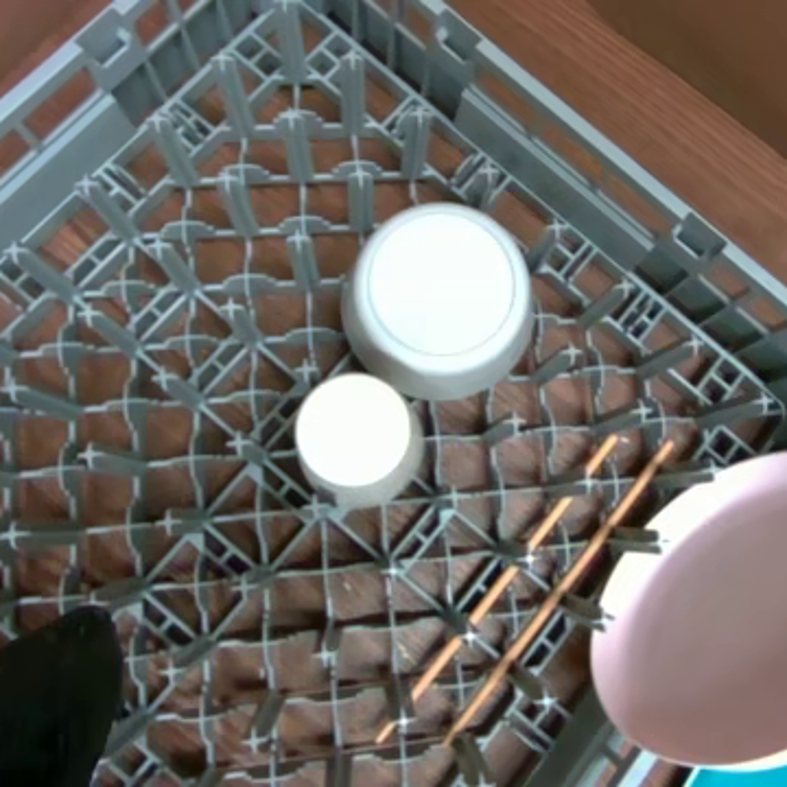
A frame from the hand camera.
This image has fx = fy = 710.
**In this wrist-cam shot, is the thin wooden chopstick located at (608, 444) right of the fingers? Answer in JSON.**
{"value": true}

**How far away along the pointing direction is the thin wooden chopstick located at (608, 444) from the gripper fingertips (millimetres)? Answer in JSON.**
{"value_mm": 341}

